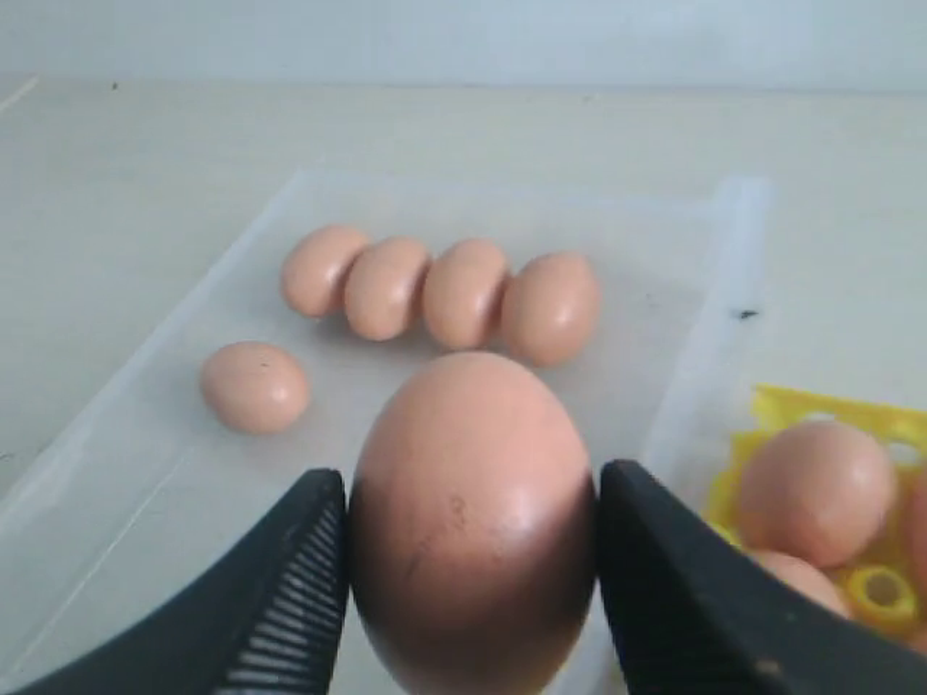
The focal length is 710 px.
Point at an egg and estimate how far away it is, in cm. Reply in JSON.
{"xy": [471, 510], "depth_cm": 9.6}
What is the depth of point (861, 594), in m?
0.206
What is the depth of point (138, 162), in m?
0.573
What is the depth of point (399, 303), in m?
0.328
